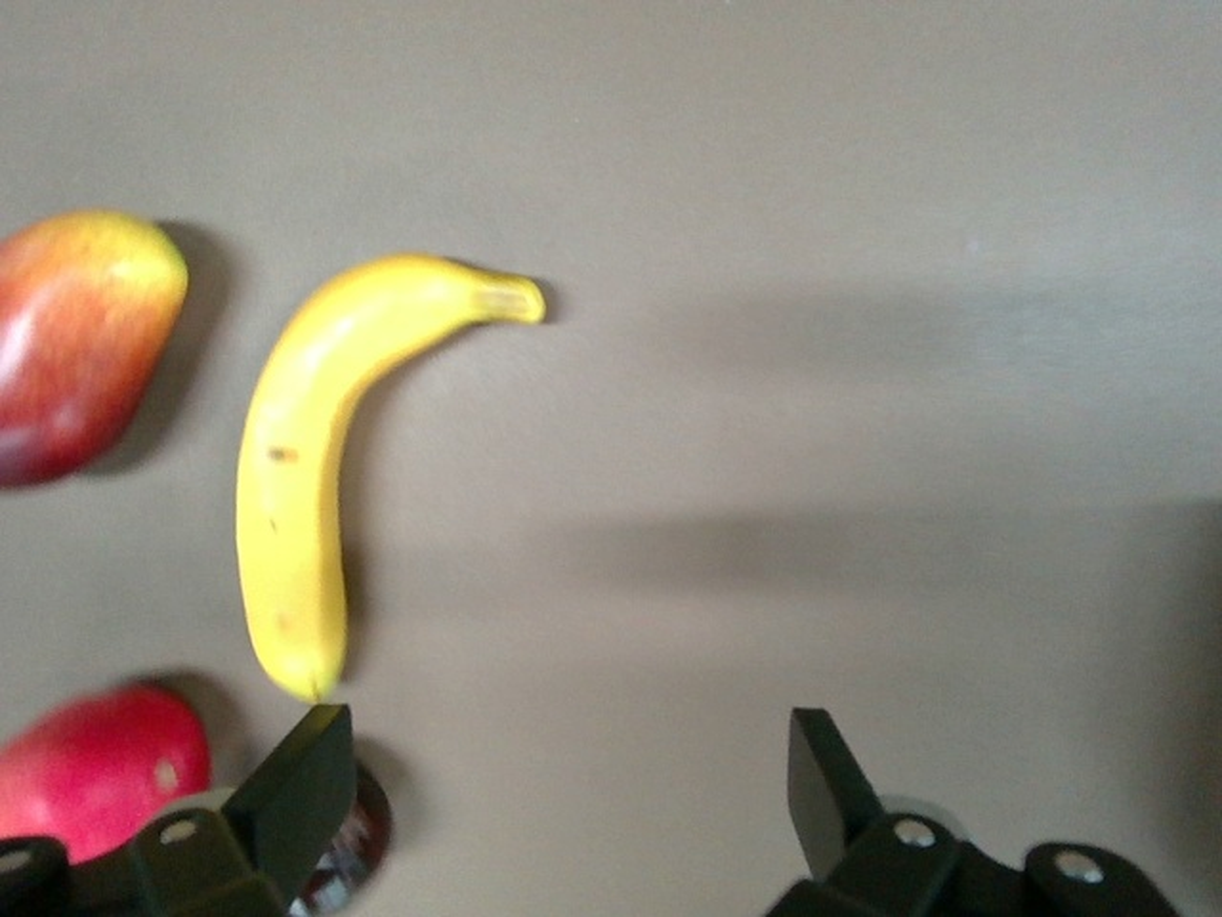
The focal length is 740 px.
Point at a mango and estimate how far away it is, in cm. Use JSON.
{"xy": [77, 337], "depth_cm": 25.4}
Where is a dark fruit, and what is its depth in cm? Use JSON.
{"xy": [356, 839], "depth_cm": 28.8}
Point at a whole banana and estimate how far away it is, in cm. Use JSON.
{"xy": [304, 478], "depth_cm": 27.2}
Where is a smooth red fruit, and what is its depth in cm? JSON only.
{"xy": [88, 765], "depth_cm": 27.0}
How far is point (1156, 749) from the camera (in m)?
0.313
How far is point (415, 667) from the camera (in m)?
0.320
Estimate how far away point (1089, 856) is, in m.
0.095
